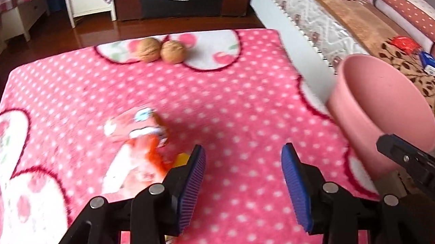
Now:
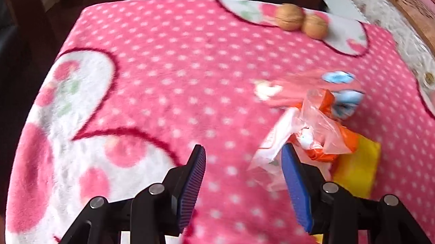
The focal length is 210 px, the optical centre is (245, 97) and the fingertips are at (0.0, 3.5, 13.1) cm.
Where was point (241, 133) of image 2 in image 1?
[97, 162]
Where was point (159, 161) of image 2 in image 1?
[52, 186]
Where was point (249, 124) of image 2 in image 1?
[102, 154]
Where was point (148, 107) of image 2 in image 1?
[46, 149]
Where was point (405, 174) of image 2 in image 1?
[264, 184]
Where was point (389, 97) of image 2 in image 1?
[253, 104]
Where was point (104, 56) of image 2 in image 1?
[22, 114]
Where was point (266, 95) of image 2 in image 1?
[109, 132]
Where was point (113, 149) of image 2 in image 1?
[30, 181]
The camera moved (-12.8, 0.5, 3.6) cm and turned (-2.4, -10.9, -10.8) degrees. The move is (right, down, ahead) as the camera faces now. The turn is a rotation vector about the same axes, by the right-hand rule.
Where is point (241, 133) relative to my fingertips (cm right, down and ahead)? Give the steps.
Same point in image 1: (97, 162)
Lens distortion: too large to triangulate
Estimated depth ≈ 16.8 cm
Right of the camera = (x − centre x) × depth ÷ focal length = (241 − 245) × 16.8 ÷ 210 = -0.3 cm
Down from the camera = (y − centre y) × depth ÷ focal length = (133 − 97) × 16.8 ÷ 210 = 2.9 cm
From the fingertips = (right, down, depth) − fingertips = (-0.3, 2.9, 16.8) − (0.0, 3.5, 13.1) = (-0.3, -0.6, 3.7) cm
Between the fingers? no
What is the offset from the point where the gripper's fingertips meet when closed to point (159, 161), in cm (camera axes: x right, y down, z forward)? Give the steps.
Same point in image 1: (52, 186)
Lens distortion: too large to triangulate
Estimated depth ≈ 14.2 cm
Right of the camera ≈ -6.4 cm
Down from the camera ≈ 4.8 cm
From the fingertips = (right, down, depth) − fingertips = (-6.4, 4.8, 14.2) − (0.0, 3.5, 13.1) = (-6.4, 1.3, 1.1) cm
Between the fingers? no
